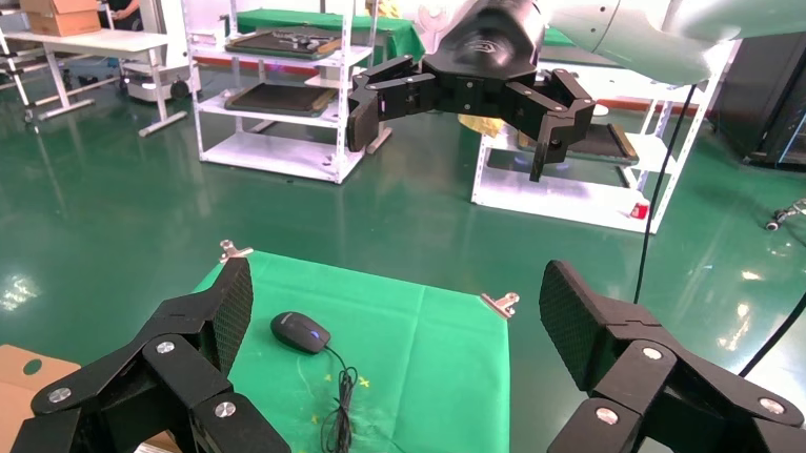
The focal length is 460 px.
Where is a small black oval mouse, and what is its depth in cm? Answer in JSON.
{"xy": [299, 332], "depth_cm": 73.6}
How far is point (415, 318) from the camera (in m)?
0.817
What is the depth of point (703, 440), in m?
0.097
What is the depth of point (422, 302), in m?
0.856
